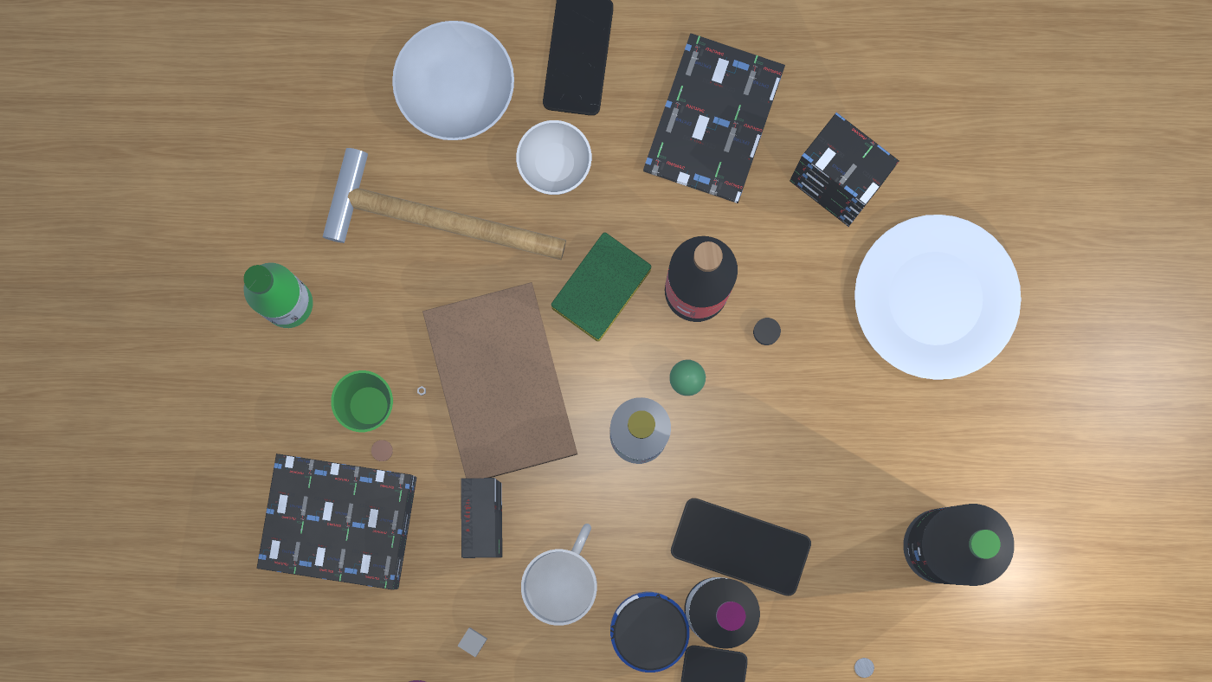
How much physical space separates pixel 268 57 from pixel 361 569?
2.065ft

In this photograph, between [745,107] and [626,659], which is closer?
[626,659]

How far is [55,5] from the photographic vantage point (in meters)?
2.662

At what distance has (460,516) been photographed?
260.2 cm

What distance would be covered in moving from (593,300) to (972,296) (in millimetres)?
451

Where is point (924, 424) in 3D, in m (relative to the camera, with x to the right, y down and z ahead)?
(0.376, 0.099, 2.613)

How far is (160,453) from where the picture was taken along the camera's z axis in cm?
260.9

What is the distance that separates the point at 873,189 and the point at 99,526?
98.4cm

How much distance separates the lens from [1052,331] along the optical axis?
8.610ft

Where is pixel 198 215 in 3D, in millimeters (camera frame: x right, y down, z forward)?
(-486, -150, 2637)

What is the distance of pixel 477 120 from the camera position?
8.651ft

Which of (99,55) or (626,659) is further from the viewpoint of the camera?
(99,55)

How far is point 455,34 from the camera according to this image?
2.641 metres

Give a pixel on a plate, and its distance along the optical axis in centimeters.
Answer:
(938, 297), 262.4 centimeters

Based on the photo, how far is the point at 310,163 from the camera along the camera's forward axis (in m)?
2.644

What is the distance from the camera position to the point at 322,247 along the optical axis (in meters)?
2.634

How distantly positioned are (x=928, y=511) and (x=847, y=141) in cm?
44.7
